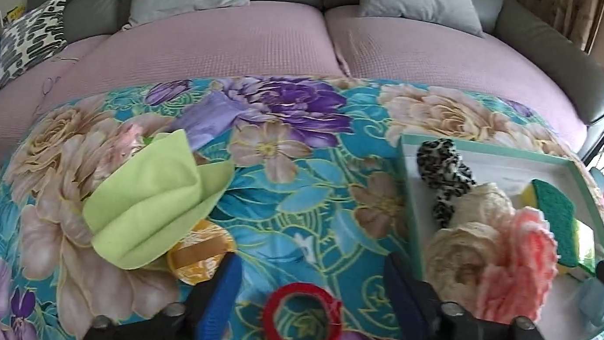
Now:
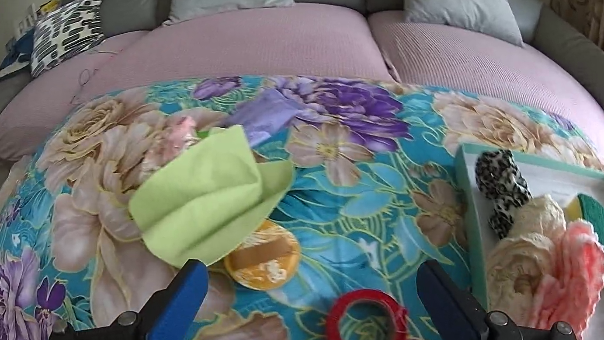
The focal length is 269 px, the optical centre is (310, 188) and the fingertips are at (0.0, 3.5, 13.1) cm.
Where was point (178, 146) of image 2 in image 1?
[125, 154]
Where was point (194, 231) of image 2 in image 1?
[136, 234]
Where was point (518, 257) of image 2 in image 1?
[457, 247]
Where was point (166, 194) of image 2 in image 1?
[114, 200]
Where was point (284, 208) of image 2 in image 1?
[224, 207]
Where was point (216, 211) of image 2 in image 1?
[156, 213]
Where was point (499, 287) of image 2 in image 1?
[439, 278]
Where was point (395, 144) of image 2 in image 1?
[335, 139]
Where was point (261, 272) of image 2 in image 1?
[200, 270]
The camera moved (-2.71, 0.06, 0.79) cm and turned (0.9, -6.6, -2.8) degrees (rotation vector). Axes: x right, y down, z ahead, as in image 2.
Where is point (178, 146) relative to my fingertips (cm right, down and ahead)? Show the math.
Match in image 1: (125, 154)
Lens distortion: too large to triangulate
Estimated depth ≈ 20.2 cm
Right of the camera ≈ -10.9 cm
Down from the camera ≈ -3.5 cm
From the fingertips = (right, down, depth) - fingertips = (-10.9, -3.5, 20.2) - (0.0, 3.5, 13.1) = (-10.9, -7.0, 7.1) cm
Is that point where the fingertips would close? no
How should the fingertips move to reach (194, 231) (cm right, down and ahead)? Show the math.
Match in image 1: (136, 234)
Lens distortion: too large to triangulate
Estimated depth ≈ 15.6 cm
Right of the camera ≈ -7.3 cm
Down from the camera ≈ 2.7 cm
From the fingertips = (right, down, depth) - fingertips = (-7.3, 2.7, 15.6) - (0.0, 3.5, 13.1) = (-7.3, -0.8, 2.5) cm
Is that point where the fingertips would close? no
